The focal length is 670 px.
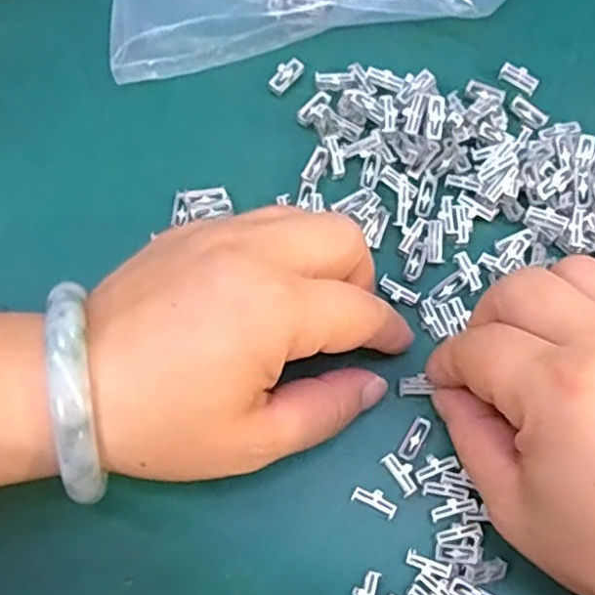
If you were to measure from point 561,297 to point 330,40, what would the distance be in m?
0.165

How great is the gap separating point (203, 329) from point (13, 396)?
0.181ft

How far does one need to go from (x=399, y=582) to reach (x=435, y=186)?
15.3 cm

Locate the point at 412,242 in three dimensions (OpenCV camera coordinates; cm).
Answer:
(4.6, -2.1, 26.4)

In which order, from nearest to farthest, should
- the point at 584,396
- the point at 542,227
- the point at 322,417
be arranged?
the point at 584,396 → the point at 322,417 → the point at 542,227

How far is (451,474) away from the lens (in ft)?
0.756

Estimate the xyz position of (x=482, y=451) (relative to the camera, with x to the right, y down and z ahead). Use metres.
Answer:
(0.060, 0.050, 0.208)

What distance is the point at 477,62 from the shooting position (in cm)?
30.0

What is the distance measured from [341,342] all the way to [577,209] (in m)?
0.117

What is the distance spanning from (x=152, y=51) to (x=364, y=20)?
0.091 m

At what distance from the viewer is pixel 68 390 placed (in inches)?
7.28

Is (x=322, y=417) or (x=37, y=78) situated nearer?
(x=322, y=417)

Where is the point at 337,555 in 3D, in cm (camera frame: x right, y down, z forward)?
(1.4, 9.1, 22.7)

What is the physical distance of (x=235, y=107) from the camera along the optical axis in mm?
294

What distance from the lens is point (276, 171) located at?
0.280m

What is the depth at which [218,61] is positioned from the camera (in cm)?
30.1

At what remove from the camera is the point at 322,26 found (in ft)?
0.998

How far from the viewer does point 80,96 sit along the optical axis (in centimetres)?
29.3

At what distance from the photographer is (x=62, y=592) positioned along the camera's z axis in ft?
0.750

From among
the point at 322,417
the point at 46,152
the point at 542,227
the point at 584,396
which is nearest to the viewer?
the point at 584,396

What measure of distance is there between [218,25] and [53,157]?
87mm

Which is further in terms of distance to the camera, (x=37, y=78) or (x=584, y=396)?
(x=37, y=78)
